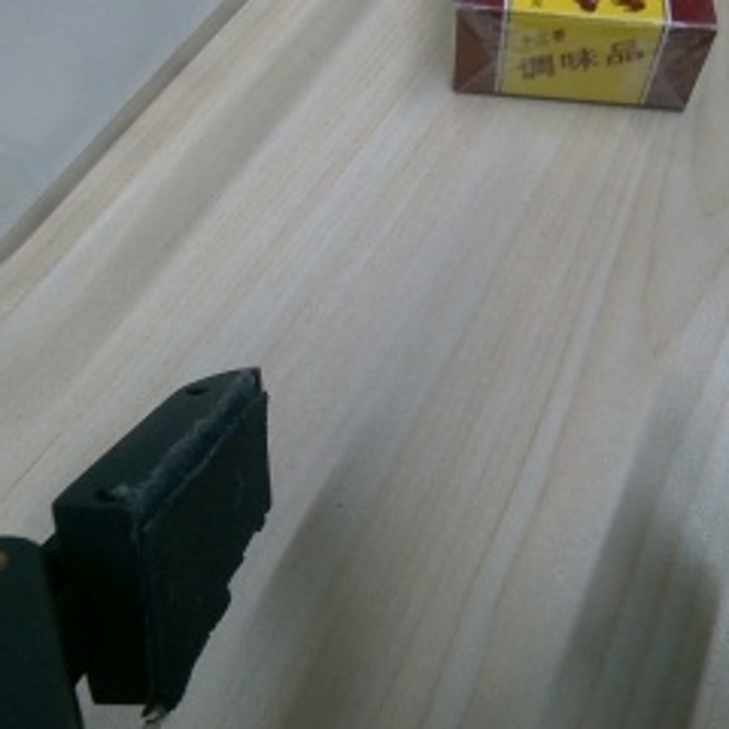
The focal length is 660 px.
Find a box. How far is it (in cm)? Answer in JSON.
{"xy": [612, 53], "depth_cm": 15.2}
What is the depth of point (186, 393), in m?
0.08
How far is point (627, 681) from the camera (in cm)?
10.6
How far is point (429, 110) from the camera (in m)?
0.16
